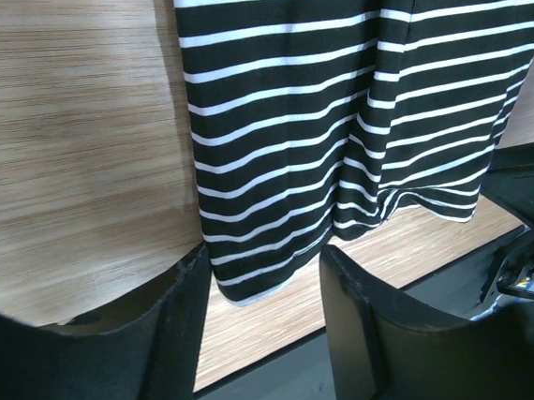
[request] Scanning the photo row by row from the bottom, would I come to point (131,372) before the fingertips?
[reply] yes
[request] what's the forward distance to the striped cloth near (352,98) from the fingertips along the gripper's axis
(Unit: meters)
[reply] about 0.038 m
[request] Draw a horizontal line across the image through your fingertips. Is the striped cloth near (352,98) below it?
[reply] no
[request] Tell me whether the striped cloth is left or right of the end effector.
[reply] right
